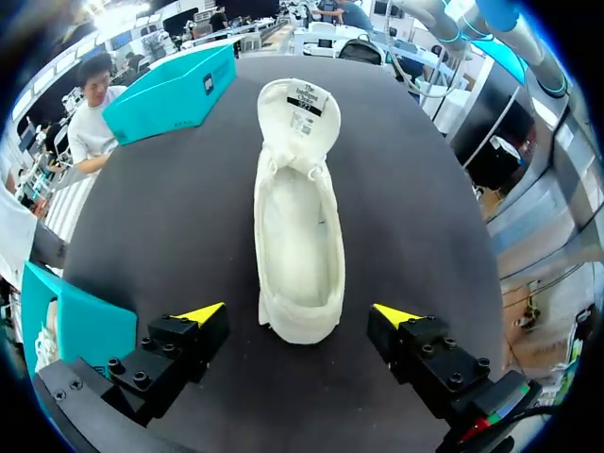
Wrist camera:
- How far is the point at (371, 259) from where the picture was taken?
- Around 10.1 inches
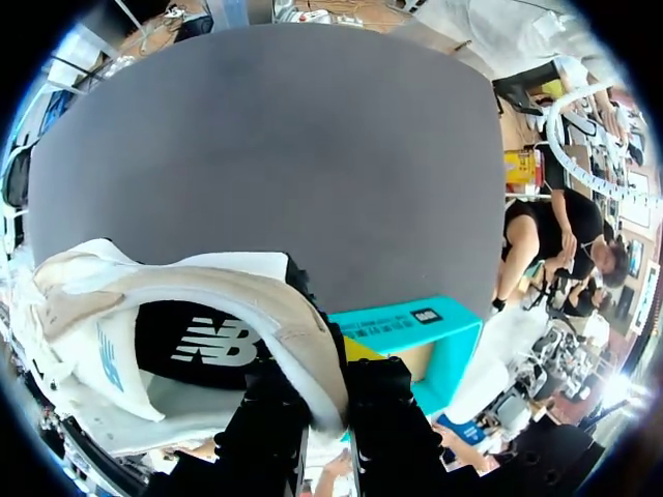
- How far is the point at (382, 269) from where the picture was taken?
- Around 17.2 inches
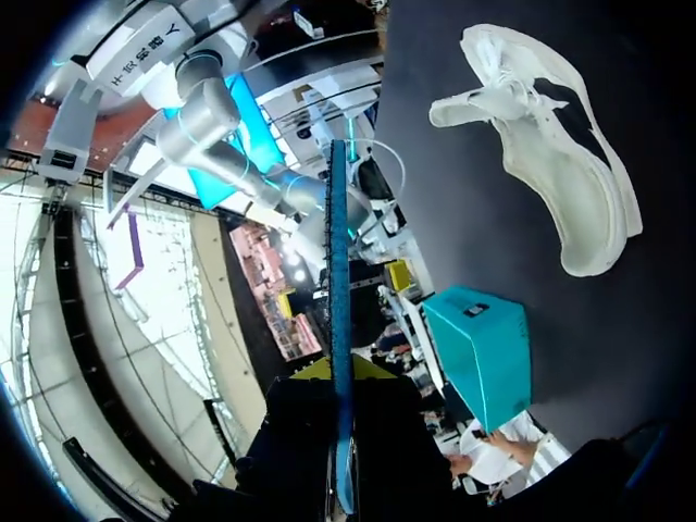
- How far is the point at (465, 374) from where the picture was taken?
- Around 25.2 inches
